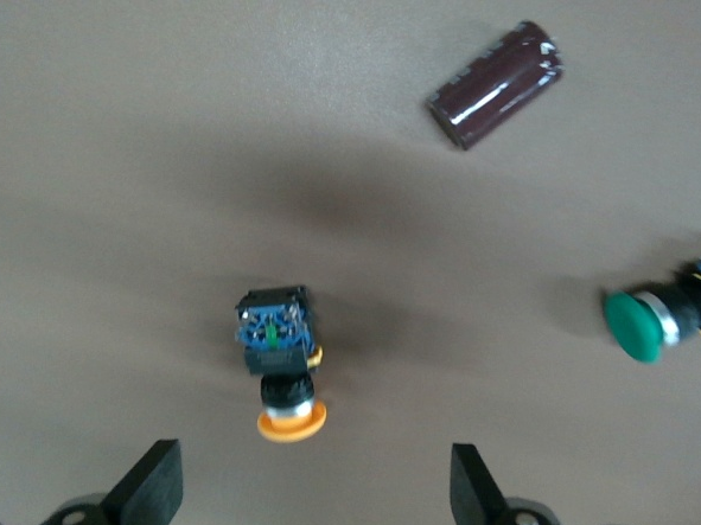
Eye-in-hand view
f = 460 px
sideways move needed to align with the dark red cylinder in metres? Format: JSON Count left as positive.
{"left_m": -0.073}
Lateral offset direction of the button relative to the TCP: left or right? Format: JSON
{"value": "left"}
Shift needed to aim at the green-capped switch, excluding any forward motion in metres? Format: JSON Use signs: + is left and up.
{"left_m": -0.160, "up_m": 0.036}
If the hand keeps moving straight where it points, how far until the fingertips are level with the dark red cylinder in metres? Format: JSON
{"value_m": 0.046}
The green-capped switch — how far ahead of the fingertips along the approach axis in metres? Format: JSON
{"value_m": 0.064}
How far ahead of the fingertips, along the gripper's axis, is the button in metres? Format: JSON
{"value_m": 0.078}
